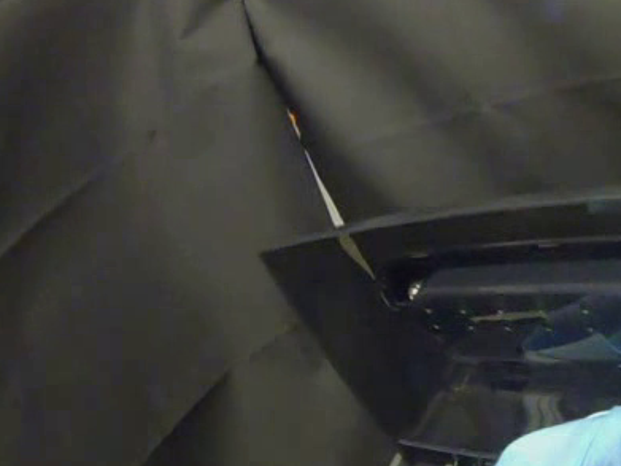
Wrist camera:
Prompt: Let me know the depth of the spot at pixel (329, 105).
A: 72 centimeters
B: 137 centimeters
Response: A

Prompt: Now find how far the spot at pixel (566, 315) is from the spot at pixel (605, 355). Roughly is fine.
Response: 3 centimeters.

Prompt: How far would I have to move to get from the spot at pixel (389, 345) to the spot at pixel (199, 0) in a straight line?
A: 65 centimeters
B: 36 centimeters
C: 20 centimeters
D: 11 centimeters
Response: A

